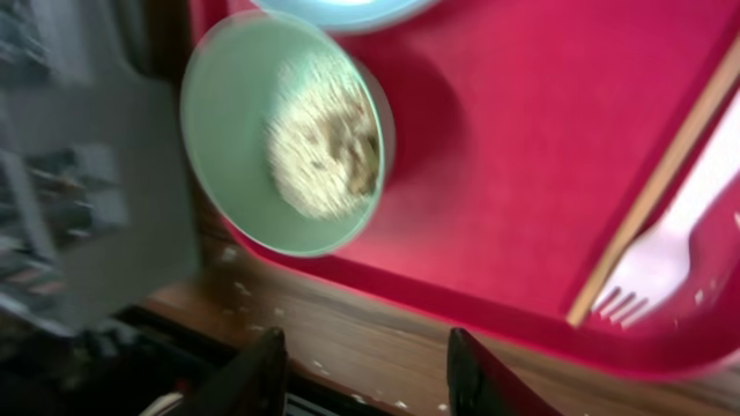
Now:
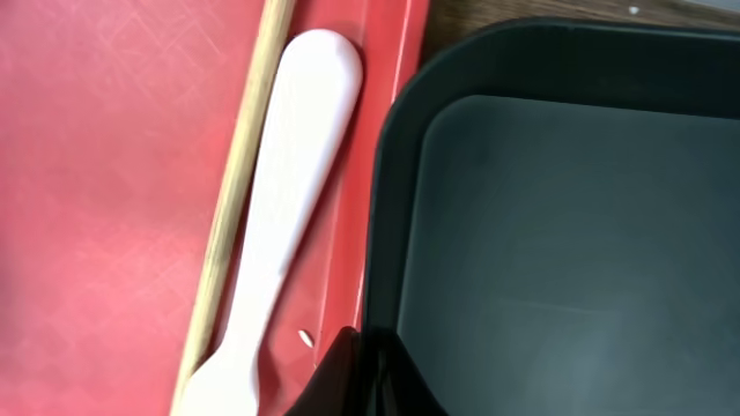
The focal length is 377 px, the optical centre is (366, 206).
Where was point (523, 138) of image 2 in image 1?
out of view
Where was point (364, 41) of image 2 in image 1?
out of view
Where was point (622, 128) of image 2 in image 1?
out of view
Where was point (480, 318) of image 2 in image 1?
out of view
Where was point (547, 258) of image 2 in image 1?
out of view
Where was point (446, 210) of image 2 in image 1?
out of view
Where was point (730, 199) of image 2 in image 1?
out of view
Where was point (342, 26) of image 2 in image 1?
out of view
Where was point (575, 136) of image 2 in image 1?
out of view
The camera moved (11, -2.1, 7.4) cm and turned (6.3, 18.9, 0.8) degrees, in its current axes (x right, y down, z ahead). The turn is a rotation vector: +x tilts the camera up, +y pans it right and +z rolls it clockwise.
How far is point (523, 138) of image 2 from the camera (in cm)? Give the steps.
Match in image 1: out of view, so can't triangulate
Depth by eye ≈ 12.0 cm
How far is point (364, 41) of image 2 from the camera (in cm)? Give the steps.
Match in image 1: out of view, so can't triangulate
Depth by eye ≈ 10.7 cm
